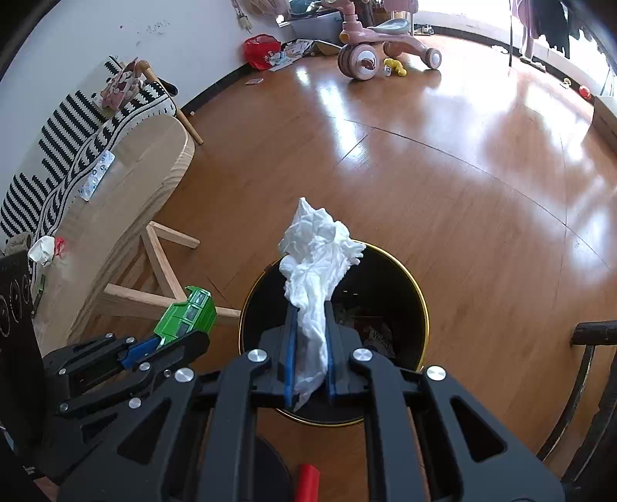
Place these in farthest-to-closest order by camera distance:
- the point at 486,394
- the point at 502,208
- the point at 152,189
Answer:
the point at 502,208 → the point at 486,394 → the point at 152,189

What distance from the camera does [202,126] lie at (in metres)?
1.323

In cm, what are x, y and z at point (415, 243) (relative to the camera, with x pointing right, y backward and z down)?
(27.5, -57.0, -2.7)

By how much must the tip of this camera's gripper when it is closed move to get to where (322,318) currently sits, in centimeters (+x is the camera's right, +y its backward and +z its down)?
(0.4, 3.2, -0.9)

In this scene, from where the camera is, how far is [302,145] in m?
0.878

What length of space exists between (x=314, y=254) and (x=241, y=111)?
146.4 cm

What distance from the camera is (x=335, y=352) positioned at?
81 mm

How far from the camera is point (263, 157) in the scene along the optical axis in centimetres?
91.0

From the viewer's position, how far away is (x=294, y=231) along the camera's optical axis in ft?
0.477

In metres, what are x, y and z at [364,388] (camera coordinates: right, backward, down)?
(0.018, -0.069, 0.045)

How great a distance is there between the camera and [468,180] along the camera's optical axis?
23.77 inches

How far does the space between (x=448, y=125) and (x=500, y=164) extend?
0.273 metres

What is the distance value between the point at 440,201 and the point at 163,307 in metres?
0.720

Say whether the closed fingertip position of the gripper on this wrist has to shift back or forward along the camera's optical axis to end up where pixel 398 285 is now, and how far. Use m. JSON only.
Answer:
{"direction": "forward", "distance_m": 0.180}

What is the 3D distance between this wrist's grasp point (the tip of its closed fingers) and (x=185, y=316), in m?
0.091

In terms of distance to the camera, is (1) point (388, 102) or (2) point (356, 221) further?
(1) point (388, 102)

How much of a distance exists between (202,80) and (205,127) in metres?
0.700

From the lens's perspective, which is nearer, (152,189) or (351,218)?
(152,189)

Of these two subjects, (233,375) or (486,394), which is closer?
(233,375)

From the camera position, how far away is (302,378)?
0.089 m

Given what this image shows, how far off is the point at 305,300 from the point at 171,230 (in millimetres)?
704

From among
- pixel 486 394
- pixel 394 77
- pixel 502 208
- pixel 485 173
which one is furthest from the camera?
pixel 394 77

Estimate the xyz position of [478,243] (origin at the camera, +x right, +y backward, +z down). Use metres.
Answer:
(0.451, -0.514, -0.027)

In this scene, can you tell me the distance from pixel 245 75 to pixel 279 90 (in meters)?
0.868

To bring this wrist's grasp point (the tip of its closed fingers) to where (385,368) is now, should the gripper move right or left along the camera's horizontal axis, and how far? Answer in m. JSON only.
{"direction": "right", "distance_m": 0.025}

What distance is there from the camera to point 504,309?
0.421 meters

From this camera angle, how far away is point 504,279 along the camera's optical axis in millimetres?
451
